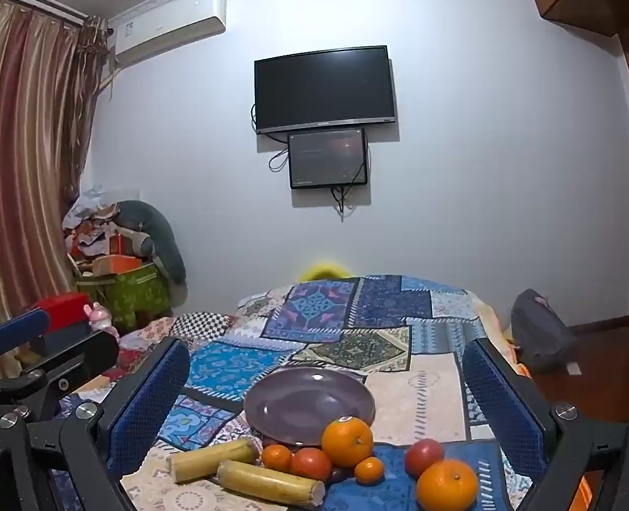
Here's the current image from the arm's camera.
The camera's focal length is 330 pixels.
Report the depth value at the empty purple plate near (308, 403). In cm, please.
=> 47.8 centimeters, roughly.
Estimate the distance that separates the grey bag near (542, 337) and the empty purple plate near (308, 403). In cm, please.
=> Straight line: 144.7 centimeters.
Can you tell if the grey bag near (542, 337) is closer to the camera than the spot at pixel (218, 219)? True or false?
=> True
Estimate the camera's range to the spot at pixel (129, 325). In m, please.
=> Maybe 1.497 meters.
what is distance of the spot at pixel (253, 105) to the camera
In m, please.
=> Its depth is about 1.610 meters.
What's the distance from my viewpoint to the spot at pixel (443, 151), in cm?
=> It's roughly 154.0 centimeters from the lens.
